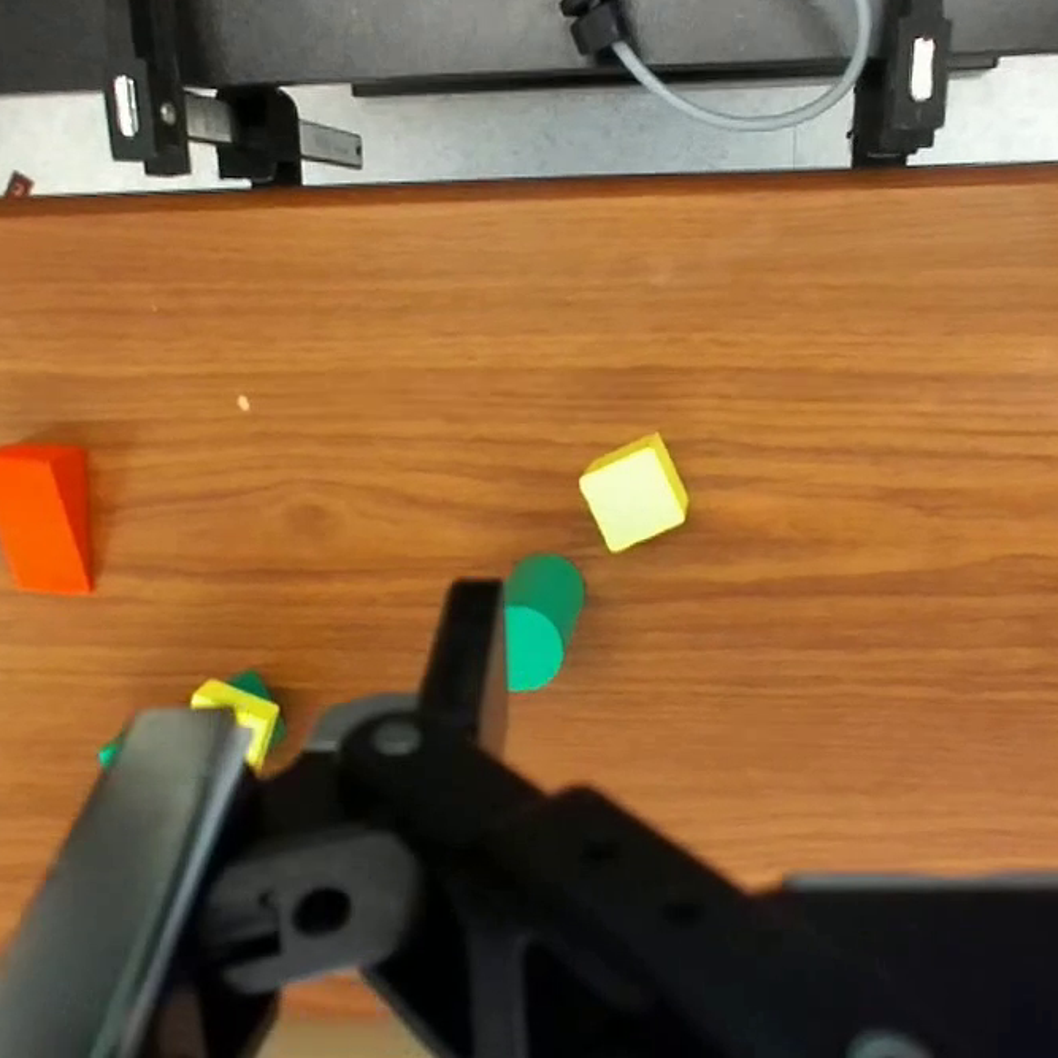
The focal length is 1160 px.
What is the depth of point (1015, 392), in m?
0.41
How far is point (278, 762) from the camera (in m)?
0.48
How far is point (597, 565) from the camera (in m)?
0.45
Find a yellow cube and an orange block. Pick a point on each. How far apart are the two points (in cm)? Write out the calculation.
Yellow cube: pixel (633, 489), depth ≈ 40.5 cm
Orange block: pixel (34, 473), depth ≈ 43.6 cm
Difference in the image plane ≈ 22.5 cm
Depth difference = 43.6 - 40.5 = 3.1 cm
Total distance = sqrt(difference in the image plane^2 + depth difference^2) = sqrt(22.5^2 + 3.1^2) = 22.7 cm
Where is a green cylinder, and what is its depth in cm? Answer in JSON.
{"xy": [541, 592], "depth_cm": 40.4}
